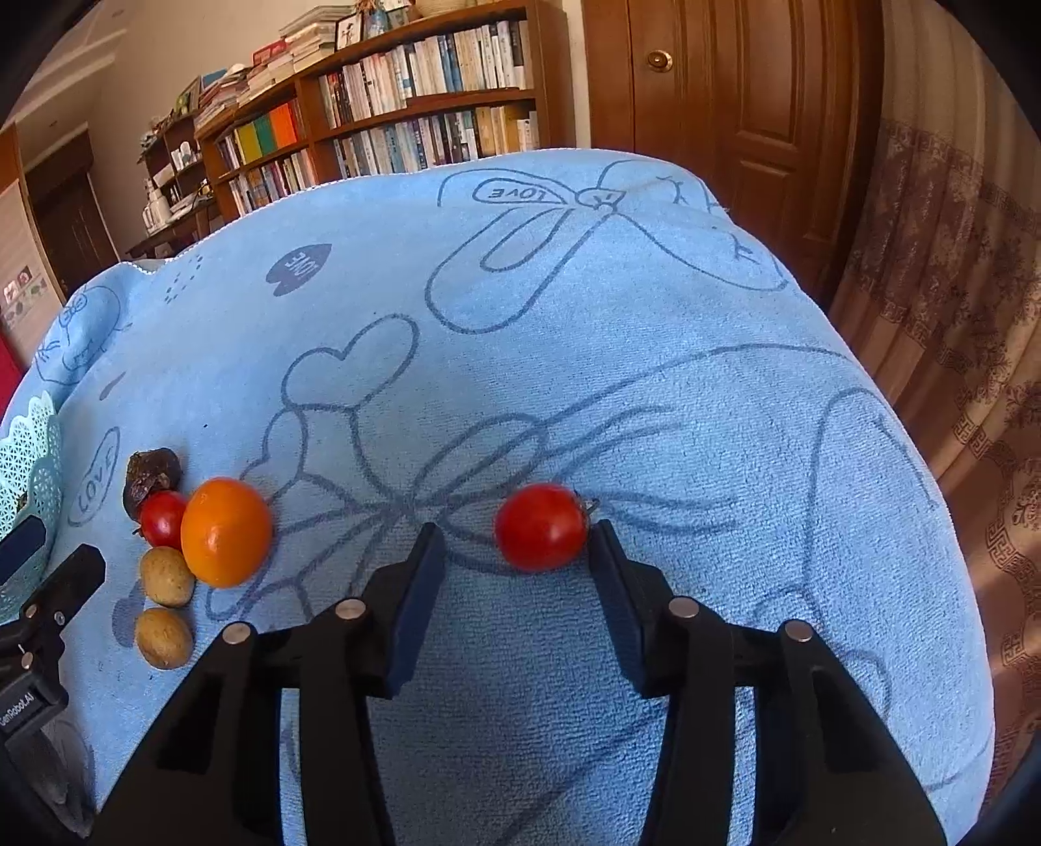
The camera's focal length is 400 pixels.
### After mirroring the image horizontally, which of the two has the larger x coordinate, the tomato at pixel (544, 521) or the orange at pixel (226, 524)?
A. the orange
B. the tomato
A.

### If a laser pointer's dot moved from the orange at pixel (226, 524) to the tomato at pixel (544, 521) on a screen displaying this picture, would it travel left or right?
A. right
B. left
A.

